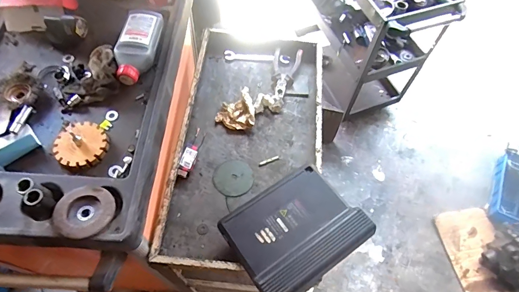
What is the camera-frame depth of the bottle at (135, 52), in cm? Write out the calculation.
Opposite edges: (146, 10), (126, 85)
Actual size across the line of sight ~ 15.9 cm
Size in pixels = sqrt((146 - 126)**2 + (85 - 10)**2) = 78 px
Focal length ~ 340 px
Distance = focal length * actual size / size in pixels = 340 * 15.9 / 78 = 69.3 cm
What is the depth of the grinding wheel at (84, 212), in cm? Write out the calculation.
Opposite edges: (52, 213), (115, 213)
Actual size across the line of sight ~ 10.2 cm
Size in pixels = 115 - 52 = 63 px
Distance = focal length * actual size / size in pixels = 340 * 10.2 / 63 = 55.0 cm
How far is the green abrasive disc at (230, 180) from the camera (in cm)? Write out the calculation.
Opposite edges: (212, 178), (253, 178)
Actual size across the line of sight ~ 10.0 cm
Size in pixels = 253 - 212 = 41 px
Distance = focal length * actual size / size in pixels = 340 * 10.0 / 41 = 82.9 cm
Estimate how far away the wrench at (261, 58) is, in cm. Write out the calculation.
Opposite edges: (223, 55), (290, 58)
Actual size across the line of sight ~ 18.9 cm
Size in pixels = sqrt((290 - 223)**2 + (58 - 55)**2) = 67 px
Distance = focal length * actual size / size in pixels = 340 * 18.9 / 67 = 95.9 cm
